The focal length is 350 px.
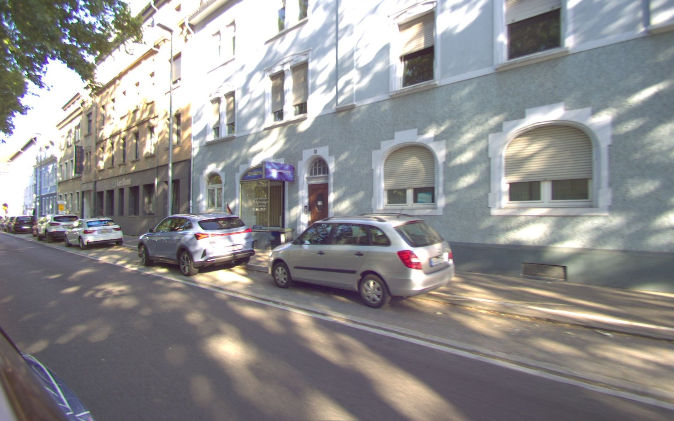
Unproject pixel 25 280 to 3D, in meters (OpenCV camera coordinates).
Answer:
(-7.17, 1.63, 8.20)

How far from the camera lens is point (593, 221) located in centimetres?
720

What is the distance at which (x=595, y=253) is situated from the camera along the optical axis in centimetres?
710

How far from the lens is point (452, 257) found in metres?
6.25

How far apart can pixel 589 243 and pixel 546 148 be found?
2.20 m

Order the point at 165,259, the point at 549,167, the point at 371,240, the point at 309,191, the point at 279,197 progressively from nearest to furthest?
the point at 371,240 → the point at 549,167 → the point at 165,259 → the point at 309,191 → the point at 279,197

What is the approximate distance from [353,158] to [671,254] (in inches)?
304

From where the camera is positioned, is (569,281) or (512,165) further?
(512,165)

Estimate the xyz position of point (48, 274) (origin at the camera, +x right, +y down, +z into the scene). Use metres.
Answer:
(-7.45, 1.67, 9.23)

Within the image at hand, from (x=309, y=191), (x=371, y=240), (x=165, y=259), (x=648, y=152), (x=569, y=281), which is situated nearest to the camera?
(x=371, y=240)

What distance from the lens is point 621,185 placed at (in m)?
6.91

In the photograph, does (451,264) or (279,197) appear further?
(279,197)

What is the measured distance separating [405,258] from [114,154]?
28.2m

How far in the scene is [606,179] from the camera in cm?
706

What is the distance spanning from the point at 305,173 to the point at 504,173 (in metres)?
6.81

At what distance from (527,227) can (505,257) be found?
826 millimetres

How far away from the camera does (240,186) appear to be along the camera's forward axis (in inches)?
613

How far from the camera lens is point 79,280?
27.6ft

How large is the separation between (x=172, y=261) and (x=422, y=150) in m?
7.60

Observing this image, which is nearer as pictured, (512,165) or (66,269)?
(512,165)

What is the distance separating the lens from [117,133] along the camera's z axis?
26.1 m

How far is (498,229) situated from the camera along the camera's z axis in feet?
27.5

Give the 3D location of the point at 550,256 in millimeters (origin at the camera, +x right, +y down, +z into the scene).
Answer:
(4746, 1009, 7602)
